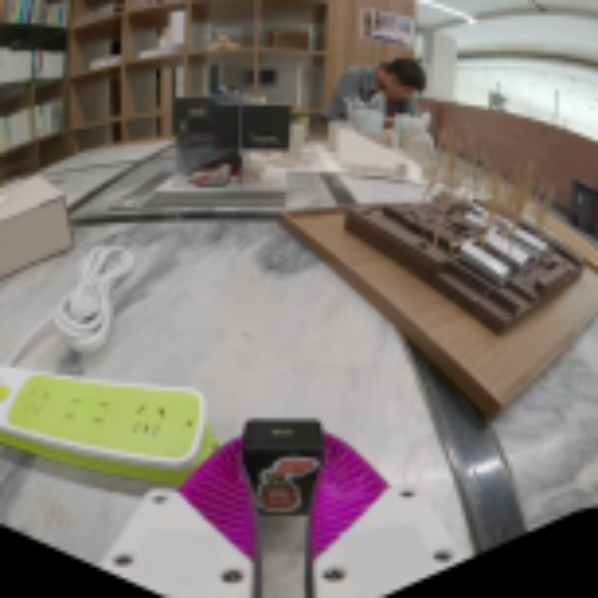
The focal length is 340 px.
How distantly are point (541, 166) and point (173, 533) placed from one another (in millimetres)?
6653

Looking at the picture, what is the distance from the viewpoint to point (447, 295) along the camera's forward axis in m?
0.377

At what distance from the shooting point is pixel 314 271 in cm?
42.0

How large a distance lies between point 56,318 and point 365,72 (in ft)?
6.789

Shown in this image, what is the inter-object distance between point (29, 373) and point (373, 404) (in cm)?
27.4

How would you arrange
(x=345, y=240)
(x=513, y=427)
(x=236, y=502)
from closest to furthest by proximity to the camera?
(x=236, y=502)
(x=513, y=427)
(x=345, y=240)

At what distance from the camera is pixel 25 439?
16.1 cm

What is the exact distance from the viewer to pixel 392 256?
17.50 inches

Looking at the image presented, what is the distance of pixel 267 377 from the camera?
0.271m

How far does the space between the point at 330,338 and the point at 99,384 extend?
0.668 feet

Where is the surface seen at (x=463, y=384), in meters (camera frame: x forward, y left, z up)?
(0.262, -0.141, -0.073)

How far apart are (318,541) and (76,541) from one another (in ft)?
0.554

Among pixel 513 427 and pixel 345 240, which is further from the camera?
pixel 345 240

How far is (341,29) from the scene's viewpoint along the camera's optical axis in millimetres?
2017

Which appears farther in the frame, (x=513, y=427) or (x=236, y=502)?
(x=513, y=427)

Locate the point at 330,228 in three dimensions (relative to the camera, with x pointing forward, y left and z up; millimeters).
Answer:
(529, -50, 110)

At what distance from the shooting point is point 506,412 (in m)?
0.245

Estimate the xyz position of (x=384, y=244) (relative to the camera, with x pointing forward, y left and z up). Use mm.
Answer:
(454, -118, 74)

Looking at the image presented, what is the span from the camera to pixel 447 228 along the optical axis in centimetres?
47.5

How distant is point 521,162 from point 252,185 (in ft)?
20.664

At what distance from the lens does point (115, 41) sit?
234.4 centimetres

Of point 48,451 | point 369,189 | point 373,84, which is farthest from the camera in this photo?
point 373,84
